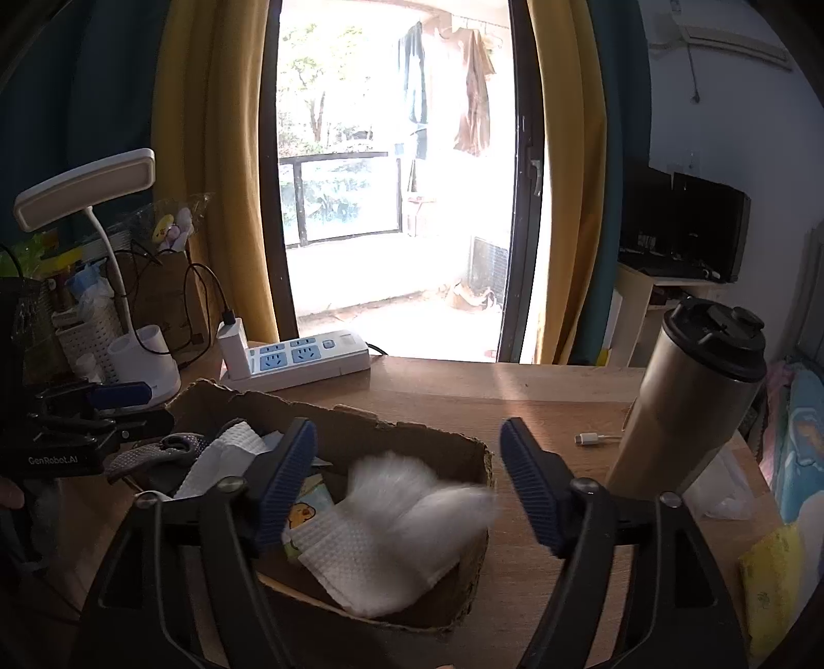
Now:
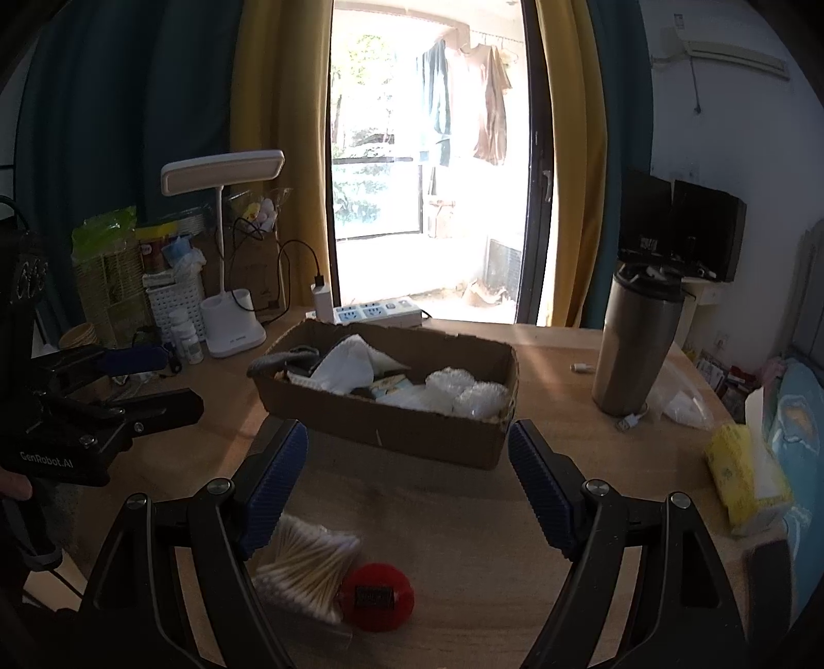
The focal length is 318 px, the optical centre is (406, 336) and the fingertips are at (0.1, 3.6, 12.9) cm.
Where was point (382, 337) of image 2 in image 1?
[286, 417]
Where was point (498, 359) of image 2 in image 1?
[465, 460]
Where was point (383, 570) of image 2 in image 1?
out of view
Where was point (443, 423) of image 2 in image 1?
[354, 623]
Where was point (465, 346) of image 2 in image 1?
[411, 435]
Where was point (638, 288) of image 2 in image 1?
[705, 356]
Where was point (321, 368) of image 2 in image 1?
[189, 480]
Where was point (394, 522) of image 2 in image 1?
out of view
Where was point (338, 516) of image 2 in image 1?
out of view
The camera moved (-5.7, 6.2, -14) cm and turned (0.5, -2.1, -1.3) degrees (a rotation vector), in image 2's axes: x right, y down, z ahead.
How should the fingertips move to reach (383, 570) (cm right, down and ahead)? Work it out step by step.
Same point in image 1: out of view, so can't triangulate
Estimated depth ≈ 16.5 cm
Right of the camera ≈ -1.5 cm
Down from the camera ≈ 15.2 cm
Offset = (right, down, depth) − fingertips = (-1.5, 15.2, 16.5) − (0.1, 3.6, 12.9) = (-1.6, 11.6, 3.6) cm
Between the fingers? no
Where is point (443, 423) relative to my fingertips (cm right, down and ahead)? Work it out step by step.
Same point in image 1: (354, 623)
Lens distortion: too large to triangulate
Estimated depth ≈ 24.3 cm
Right of the camera ≈ 2.9 cm
Down from the camera ≈ 6.8 cm
Offset = (right, down, depth) − fingertips = (2.9, 6.8, 24.3) − (0.1, 3.6, 12.9) = (2.8, 3.2, 11.4) cm
Between the fingers? no
